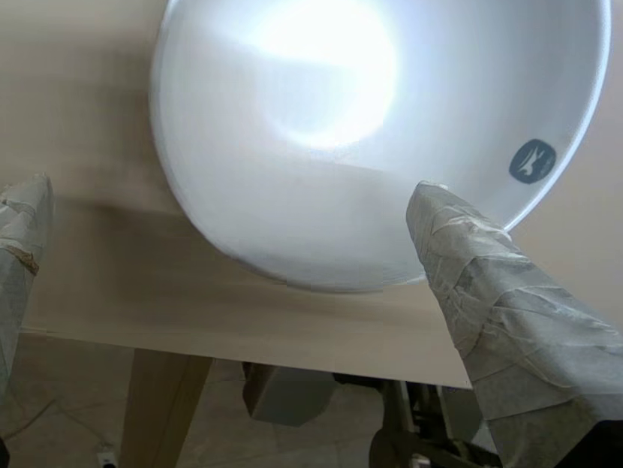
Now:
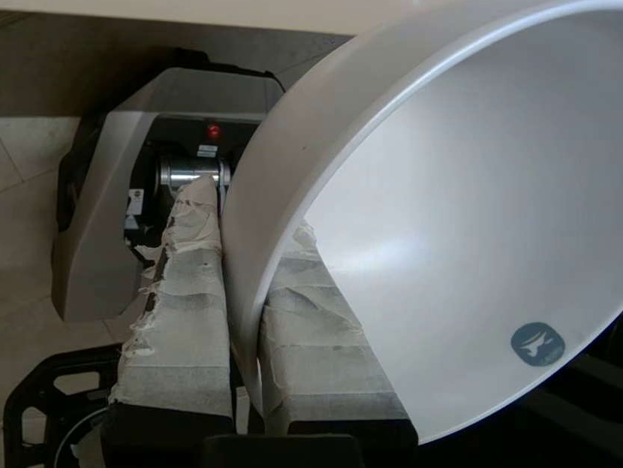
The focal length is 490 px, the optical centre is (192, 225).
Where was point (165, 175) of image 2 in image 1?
hidden
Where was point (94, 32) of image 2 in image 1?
hidden
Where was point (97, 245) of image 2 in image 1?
hidden
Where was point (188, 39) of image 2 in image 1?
hidden
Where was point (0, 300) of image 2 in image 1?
hidden
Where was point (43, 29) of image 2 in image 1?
hidden
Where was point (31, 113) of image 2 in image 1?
hidden
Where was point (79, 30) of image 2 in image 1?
hidden
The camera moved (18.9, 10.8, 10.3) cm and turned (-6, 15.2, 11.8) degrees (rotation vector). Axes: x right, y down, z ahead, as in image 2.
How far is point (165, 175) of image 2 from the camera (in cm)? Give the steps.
Match in image 1: hidden, so can't triangulate
Estimated depth ≈ 106.0 cm
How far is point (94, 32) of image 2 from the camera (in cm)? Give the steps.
Match in image 1: hidden, so can't triangulate
Estimated depth ≈ 106.5 cm
